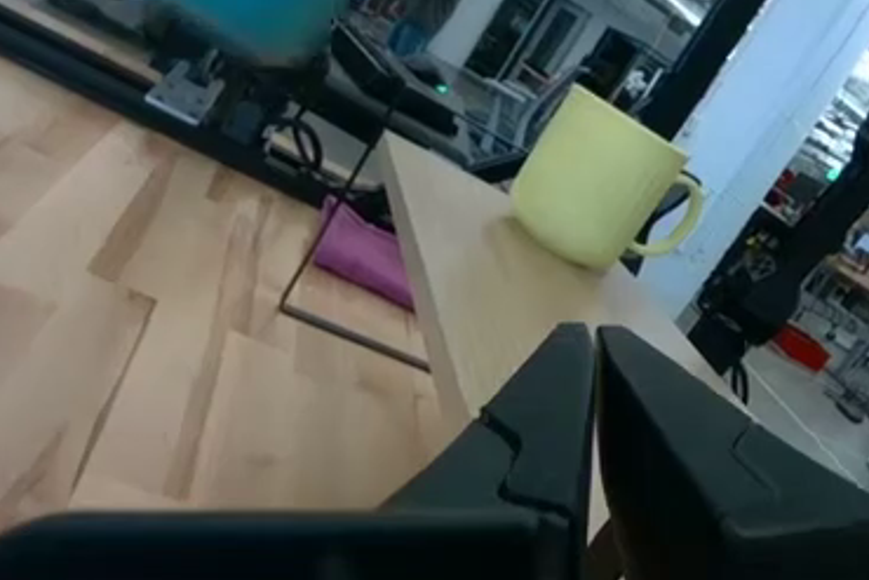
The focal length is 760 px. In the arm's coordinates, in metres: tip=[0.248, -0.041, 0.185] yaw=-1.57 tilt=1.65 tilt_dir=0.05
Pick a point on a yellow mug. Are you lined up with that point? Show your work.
Yellow mug: at (604, 179)
Where the gripper would land, going straight down: below the image
Error right in the image ≈ 0.050 m
Error up in the image ≈ 0.334 m
Image right, in the arm's axes = (cos(yaw), sin(yaw)) = (cos(-1.57), sin(-1.57)) = (0.001, -1.000)
Image up, in the arm's axes = (-sin(yaw), cos(yaw)) = (1.000, 0.001)
Move = error right × image right + error up × image up = 0.050 × (0.001, -1.000) + 0.334 × (1.000, 0.001) = (0.334, -0.050) m
Goal = tip + move = (0.248, -0.041) + (0.334, -0.050) = (0.582, -0.091) m
Distance to move = √(0.334² + (-0.050)²) = 0.338 m
Lined up (within 0.02 m)? 0.338 ≥ 0.02, so no
